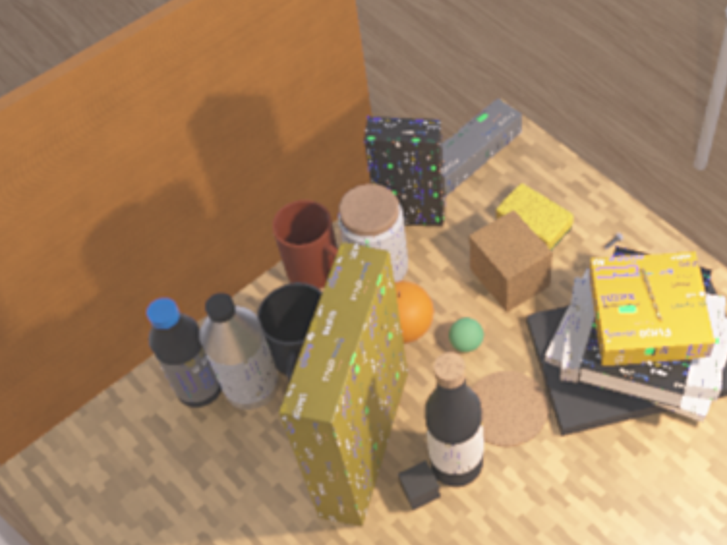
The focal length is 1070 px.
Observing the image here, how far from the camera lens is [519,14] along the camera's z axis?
2640 millimetres

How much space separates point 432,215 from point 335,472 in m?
0.427

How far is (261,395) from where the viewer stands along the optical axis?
127.4 cm

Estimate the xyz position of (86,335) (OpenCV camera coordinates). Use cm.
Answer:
(-43.9, 10.0, 181.6)

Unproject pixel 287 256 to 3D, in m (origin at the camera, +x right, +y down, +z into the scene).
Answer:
(-0.091, -0.020, 1.324)

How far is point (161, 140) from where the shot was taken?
1.643m

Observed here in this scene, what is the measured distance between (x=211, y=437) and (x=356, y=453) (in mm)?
244

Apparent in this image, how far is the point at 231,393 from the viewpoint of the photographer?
1.266 meters

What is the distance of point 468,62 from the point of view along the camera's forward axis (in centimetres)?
256.3

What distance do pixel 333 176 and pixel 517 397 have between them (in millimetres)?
841

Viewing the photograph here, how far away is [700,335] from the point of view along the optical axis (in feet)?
3.692

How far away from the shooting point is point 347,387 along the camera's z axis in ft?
3.308

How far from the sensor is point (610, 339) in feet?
3.725

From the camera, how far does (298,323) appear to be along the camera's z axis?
134.6cm

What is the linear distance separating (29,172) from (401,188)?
0.518 meters

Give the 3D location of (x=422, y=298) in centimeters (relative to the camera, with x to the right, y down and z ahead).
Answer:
(7.0, 3.1, 127.8)

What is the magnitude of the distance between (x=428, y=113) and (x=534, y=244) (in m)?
1.248

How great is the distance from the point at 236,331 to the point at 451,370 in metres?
0.263
